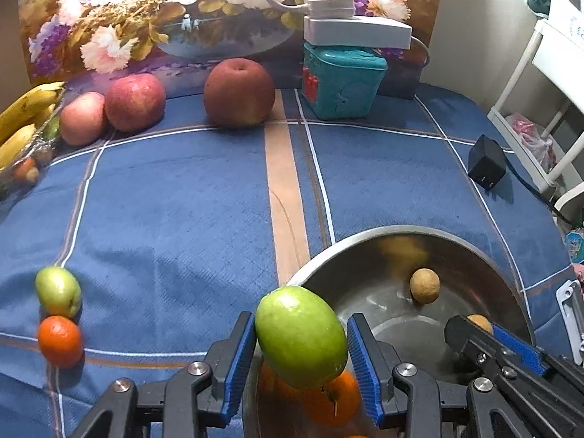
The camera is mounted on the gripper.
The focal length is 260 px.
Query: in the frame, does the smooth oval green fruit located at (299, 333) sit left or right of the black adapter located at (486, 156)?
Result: left
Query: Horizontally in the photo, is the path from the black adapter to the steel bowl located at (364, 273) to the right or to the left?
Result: left
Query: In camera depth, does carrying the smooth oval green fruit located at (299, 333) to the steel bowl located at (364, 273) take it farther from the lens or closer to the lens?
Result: farther
